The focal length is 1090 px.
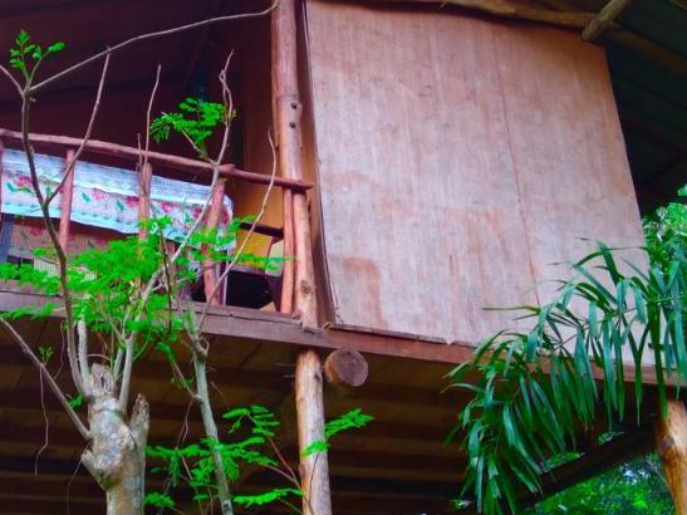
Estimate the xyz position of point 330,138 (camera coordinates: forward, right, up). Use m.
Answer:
(5.85, -0.07, 0.64)

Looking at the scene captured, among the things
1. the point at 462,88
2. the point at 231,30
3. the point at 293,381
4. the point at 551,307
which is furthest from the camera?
the point at 231,30

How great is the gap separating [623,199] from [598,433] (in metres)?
1.36

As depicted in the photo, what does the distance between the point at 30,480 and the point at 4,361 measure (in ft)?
5.97

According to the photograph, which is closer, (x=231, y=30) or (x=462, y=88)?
(x=462, y=88)

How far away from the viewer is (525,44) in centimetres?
677

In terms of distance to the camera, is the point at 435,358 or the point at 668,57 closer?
the point at 435,358

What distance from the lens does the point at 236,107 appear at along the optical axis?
808cm

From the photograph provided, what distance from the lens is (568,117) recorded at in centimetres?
663

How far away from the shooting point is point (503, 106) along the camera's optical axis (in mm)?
6486

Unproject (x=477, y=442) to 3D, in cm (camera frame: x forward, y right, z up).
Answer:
(452, 54, -74)

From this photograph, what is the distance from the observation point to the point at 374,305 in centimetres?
549

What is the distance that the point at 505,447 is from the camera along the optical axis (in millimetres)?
4680

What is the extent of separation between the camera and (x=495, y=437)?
15.4 ft

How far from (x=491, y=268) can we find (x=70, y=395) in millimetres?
2299

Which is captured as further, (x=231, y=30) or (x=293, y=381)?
(x=231, y=30)

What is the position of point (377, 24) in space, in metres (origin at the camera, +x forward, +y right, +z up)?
(6.39, 0.20, 1.37)

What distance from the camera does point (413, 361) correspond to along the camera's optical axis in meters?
5.42

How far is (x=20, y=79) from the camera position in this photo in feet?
25.0

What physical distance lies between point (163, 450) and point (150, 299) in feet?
1.77

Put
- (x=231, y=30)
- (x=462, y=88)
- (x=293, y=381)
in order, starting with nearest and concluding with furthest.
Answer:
(x=293, y=381) → (x=462, y=88) → (x=231, y=30)

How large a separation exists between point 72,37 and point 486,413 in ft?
14.8

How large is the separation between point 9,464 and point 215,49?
3.65 metres
